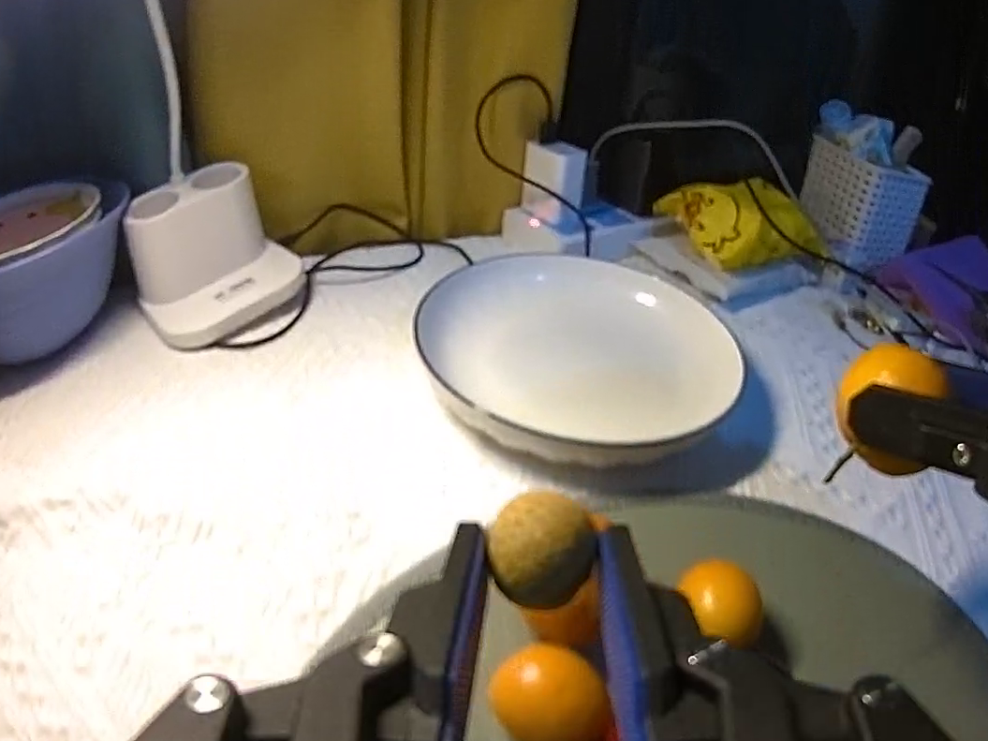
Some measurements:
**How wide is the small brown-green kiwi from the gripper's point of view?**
2.3cm.

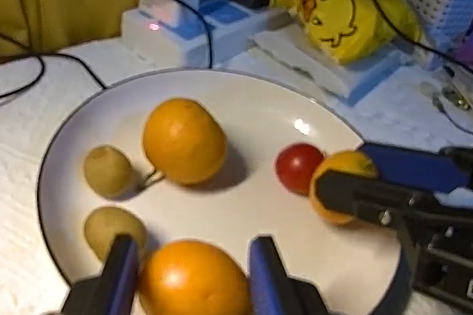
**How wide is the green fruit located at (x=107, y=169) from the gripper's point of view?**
2.3cm.

